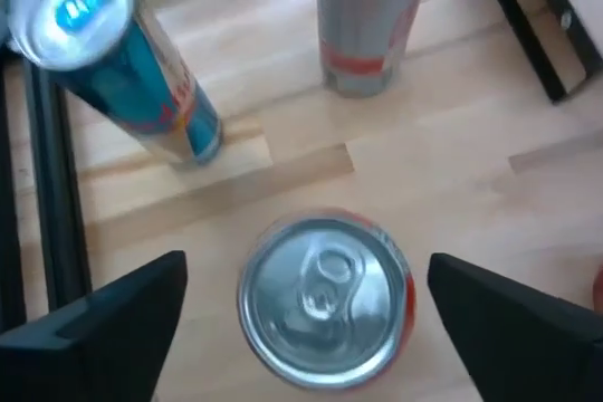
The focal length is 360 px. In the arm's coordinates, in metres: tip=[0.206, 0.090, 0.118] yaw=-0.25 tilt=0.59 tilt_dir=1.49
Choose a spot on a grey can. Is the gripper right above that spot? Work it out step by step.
Grey can: at (365, 26)
Spot straight below the gripper: (310, 270)
Offset right in the picture ≈ 0.031 m
Offset up in the picture ≈ 0.126 m
Picture right, in the arm's axes = (cos(yaw), sin(yaw)) = (cos(-0.25), sin(-0.25)) = (0.969, -0.247)
Picture up, in the arm's axes = (-sin(yaw), cos(yaw)) = (0.247, 0.969)
Move = offset right × picture right + offset up × picture up = 0.031 × (0.969, -0.247) + 0.126 × (0.247, 0.969) = (0.061, 0.114) m
Target = tip + move = (0.206, 0.090) + (0.061, 0.114) = (0.267, 0.204) m
Length of the move = √(0.061² + 0.114²) = 0.129 m
Lined up (within 0.02 m)? 0.129 ≥ 0.02, so no
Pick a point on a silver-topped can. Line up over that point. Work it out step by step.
Silver-topped can: at (328, 296)
Spot straight below the gripper: (310, 270)
Offset right in the picture ≈ 0.005 m
Offset up in the picture ≈ -0.009 m
Picture right, in the arm's axes = (cos(yaw), sin(yaw)) = (cos(-0.25), sin(-0.25)) = (0.969, -0.247)
Picture up, in the arm's axes = (-sin(yaw), cos(yaw)) = (0.247, 0.969)
Move = offset right × picture right + offset up × picture up = 0.005 × (0.969, -0.247) + (-0.009) × (0.247, 0.969) = (0.003, -0.010) m
Target = tip + move = (0.206, 0.090) + (0.003, -0.010) = (0.209, 0.080) m
Length of the move = √(0.003² + (-0.010)²) = 0.010 m
Already lined up (within 0.02 m)? 0.010 < 0.02, so yes
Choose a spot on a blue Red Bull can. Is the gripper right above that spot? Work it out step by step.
Blue Red Bull can: at (97, 40)
Spot straight below the gripper: (310, 270)
Offset right in the picture ≈ -0.079 m
Offset up in the picture ≈ 0.088 m
Picture right, in the arm's axes = (cos(yaw), sin(yaw)) = (cos(-0.25), sin(-0.25)) = (0.969, -0.247)
Picture up, in the arm's axes = (-sin(yaw), cos(yaw)) = (0.247, 0.969)
Move = offset right × picture right + offset up × picture up = -0.079 × (0.969, -0.247) + 0.088 × (0.247, 0.969) = (-0.055, 0.105) m
Target = tip + move = (0.206, 0.090) + (-0.055, 0.105) = (0.151, 0.195) m
Length of the move = √((-0.055)² + 0.105²) = 0.119 m
Lined up (within 0.02 m)? 0.119 ≥ 0.02, so no
